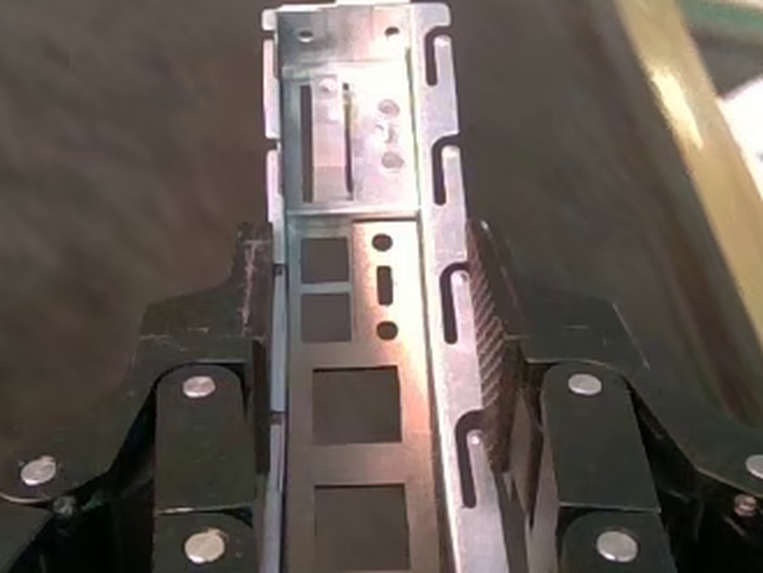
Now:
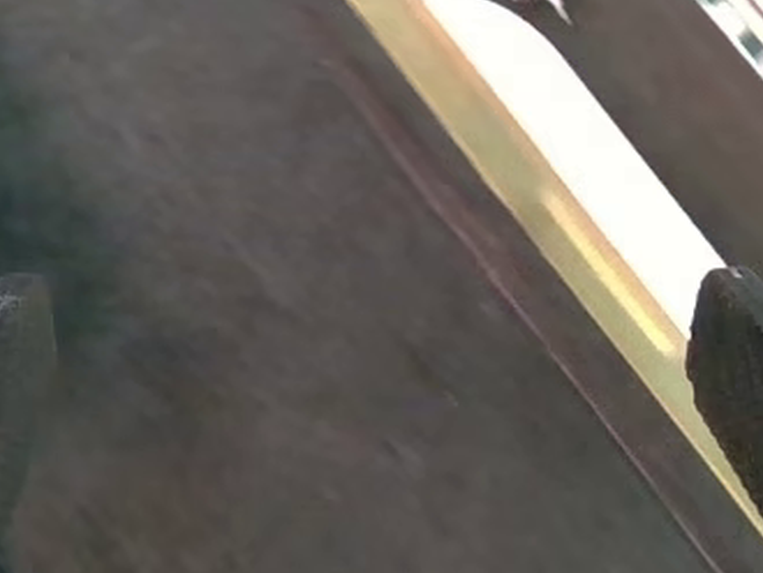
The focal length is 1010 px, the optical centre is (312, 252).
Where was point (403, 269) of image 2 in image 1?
hidden
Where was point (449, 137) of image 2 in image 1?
[738, 299]
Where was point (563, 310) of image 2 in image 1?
out of view
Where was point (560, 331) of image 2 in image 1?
out of view
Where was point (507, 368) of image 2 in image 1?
out of view
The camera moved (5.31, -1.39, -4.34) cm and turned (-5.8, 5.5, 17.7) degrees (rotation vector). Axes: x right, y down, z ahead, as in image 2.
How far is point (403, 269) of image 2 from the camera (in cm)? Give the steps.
Same point in image 1: hidden, so can't triangulate
Estimated depth ≈ 36.3 cm
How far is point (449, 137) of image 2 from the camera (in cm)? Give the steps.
Same point in image 1: (738, 299)
Lens distortion: small
Corrected for the turn = (738, 299) rotated by (5.8, -5.5, -17.7) degrees = (611, 85)
Shift in x = 611 − 449 = 162 px
Pixels from centre = 611 − 312 = 299 px
Depth = (focal length × move right − pixels from centre × move ahead) / shift = (1010 × 5.31 − 299 × (-4.34)) / 162 = (5363.1 − (-1297.66)) / 162 = 6660.76 / 162 = 41.1 cm
